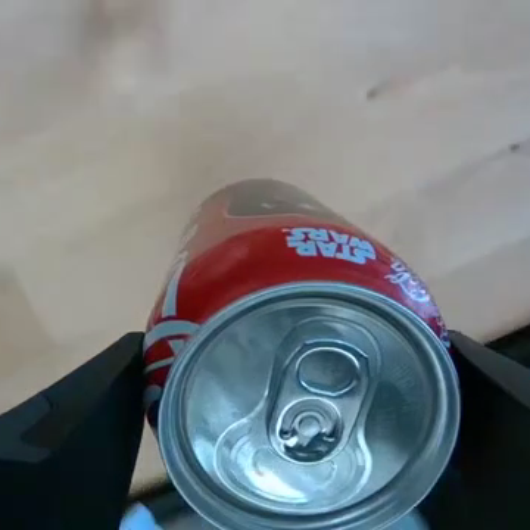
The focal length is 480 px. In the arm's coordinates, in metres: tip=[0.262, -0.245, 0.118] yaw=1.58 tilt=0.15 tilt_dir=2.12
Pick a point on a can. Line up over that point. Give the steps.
Can: at (302, 398)
Spot straight below the gripper: (273, 353)
Gap right in the image ~ -0.001 m
Gap up in the image ~ 0.005 m (measured parallel to the ground, though from here the point appears below the landing spot)
Image right, in the arm's axes = (cos(yaw), sin(yaw)) = (cos(1.58), sin(1.58)) = (-0.009, 1.000)
Image up, in the arm's axes = (-sin(yaw), cos(yaw)) = (-1.000, -0.009)
Move = gap right * image right + gap up * image up = -0.001 * (-0.009, 1.000) + 0.005 * (-1.000, -0.009) = (-0.005, -0.001) m
Goal = tip + move = (0.262, -0.245) + (-0.005, -0.001) = (0.257, -0.246) m
Length of the move = sqrt((-0.005)**2 + (-0.001)**2) = 0.005 m
Lined up before moving (within 0.02 m)? 0.005 < 0.02, so yes
